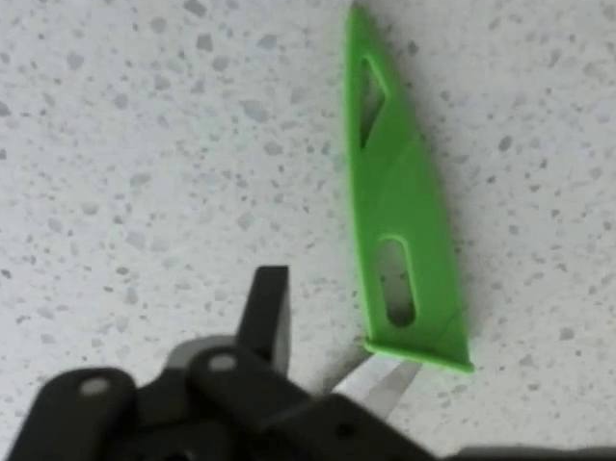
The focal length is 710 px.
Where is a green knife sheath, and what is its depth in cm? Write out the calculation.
Location: (409, 192)
Opposite edges: (377, 28), (418, 363)
Apparent span = √((418 − 377)² + (363 − 28)²) = 337 px
Physical span ≈ 8.9 cm
Depth = focal length × physical span / apparent span = 710 × 8.9 / 337 = 18.8 cm
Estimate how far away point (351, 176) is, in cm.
17.9
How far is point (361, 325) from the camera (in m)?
0.200
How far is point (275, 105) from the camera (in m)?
0.175
